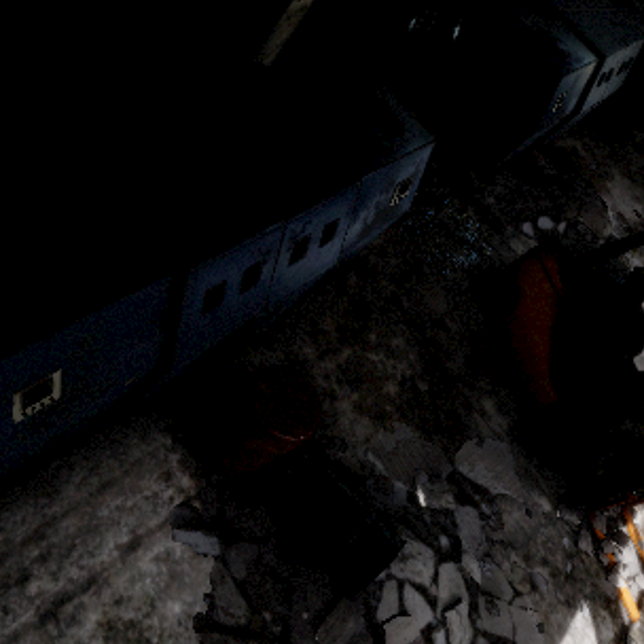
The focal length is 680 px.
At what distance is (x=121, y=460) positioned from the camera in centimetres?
540

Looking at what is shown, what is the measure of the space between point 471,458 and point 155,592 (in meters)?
3.82

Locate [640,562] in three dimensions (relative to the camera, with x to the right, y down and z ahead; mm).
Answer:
(3297, 2547, 8436)

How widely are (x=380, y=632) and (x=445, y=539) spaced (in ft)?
3.79

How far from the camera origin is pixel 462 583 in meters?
6.64

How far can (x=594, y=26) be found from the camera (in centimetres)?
1096

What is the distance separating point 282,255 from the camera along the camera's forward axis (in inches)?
210

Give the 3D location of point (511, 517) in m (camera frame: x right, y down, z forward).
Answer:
(1.80, 1.95, 7.63)

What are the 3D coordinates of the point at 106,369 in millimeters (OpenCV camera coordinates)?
(-1452, 308, 4332)

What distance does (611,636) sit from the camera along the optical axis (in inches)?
301

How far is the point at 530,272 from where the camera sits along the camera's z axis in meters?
8.51

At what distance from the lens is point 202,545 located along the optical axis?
18.0 ft

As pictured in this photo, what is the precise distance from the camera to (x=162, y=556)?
5.27 m

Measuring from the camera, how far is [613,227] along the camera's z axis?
11459 mm
